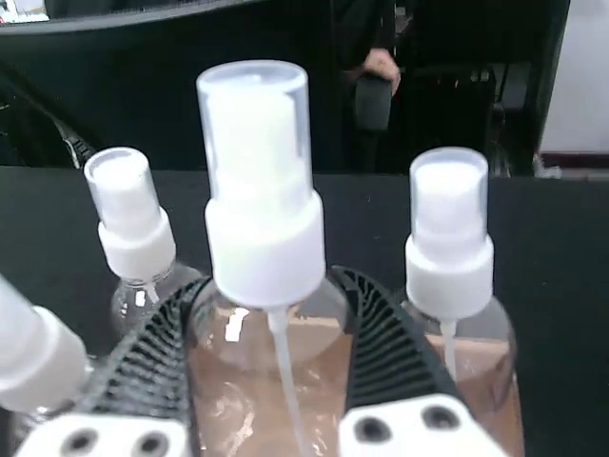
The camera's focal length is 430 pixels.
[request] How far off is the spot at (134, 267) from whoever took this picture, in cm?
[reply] 14.7 centimeters
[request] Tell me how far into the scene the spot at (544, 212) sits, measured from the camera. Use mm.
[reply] 303 millimeters
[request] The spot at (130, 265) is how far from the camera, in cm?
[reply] 14.6 centimeters
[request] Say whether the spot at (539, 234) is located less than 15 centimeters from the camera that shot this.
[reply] nope
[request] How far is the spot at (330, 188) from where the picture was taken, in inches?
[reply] 13.8 inches
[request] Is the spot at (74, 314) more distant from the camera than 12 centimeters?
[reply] yep
